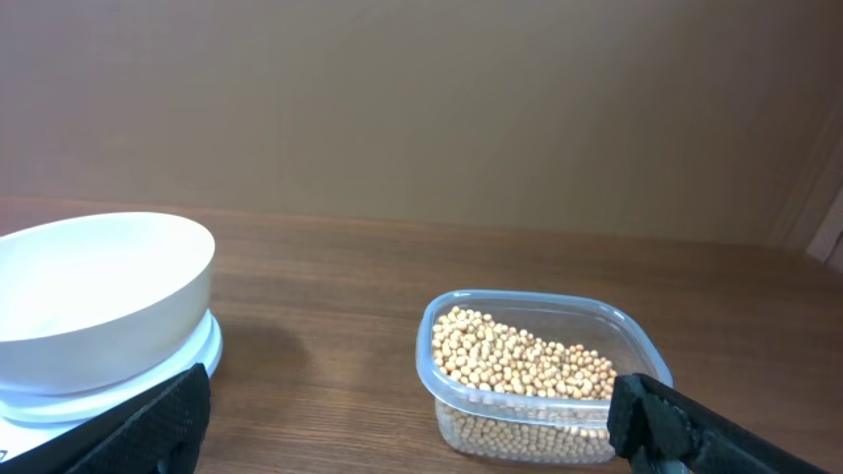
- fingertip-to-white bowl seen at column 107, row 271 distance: 37.5 centimetres
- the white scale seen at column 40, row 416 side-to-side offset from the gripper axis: 23.1 centimetres to the left
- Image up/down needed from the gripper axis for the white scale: down
